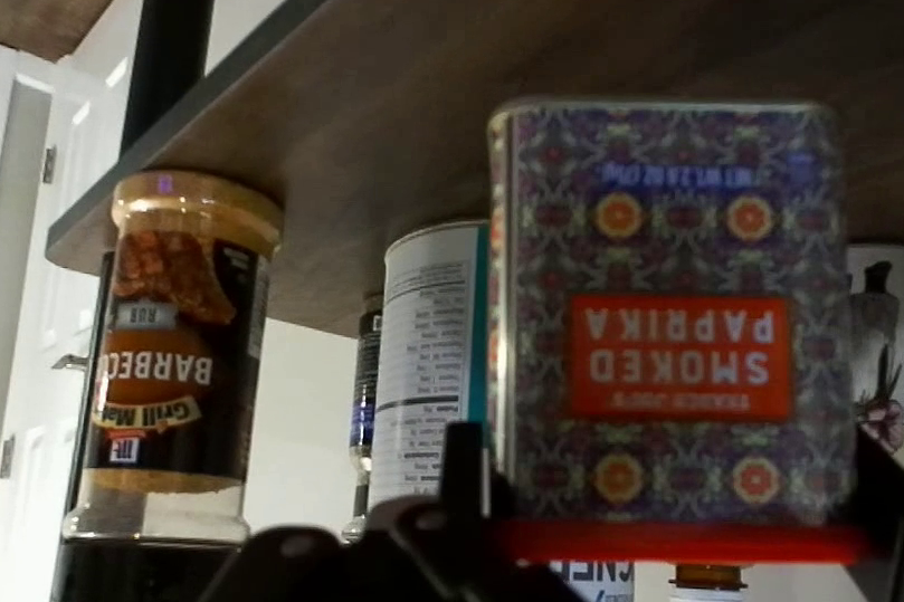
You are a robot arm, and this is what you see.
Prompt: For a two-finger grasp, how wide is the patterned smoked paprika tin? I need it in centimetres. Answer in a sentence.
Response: A gripper closing on the patterned smoked paprika tin needs an opening of about 6.0 centimeters.

